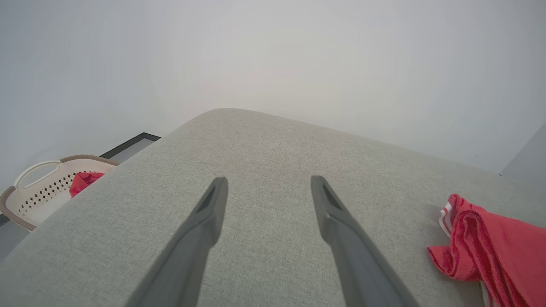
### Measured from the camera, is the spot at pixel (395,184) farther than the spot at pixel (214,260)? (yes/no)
Yes

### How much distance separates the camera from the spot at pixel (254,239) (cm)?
21.1 centimeters

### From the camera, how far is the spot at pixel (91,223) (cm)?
22.2 centimeters

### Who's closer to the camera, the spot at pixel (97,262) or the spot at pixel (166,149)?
The spot at pixel (97,262)

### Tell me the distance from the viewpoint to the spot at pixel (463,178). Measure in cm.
29.2 centimeters

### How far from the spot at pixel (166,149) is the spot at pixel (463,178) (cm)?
45.0 centimeters

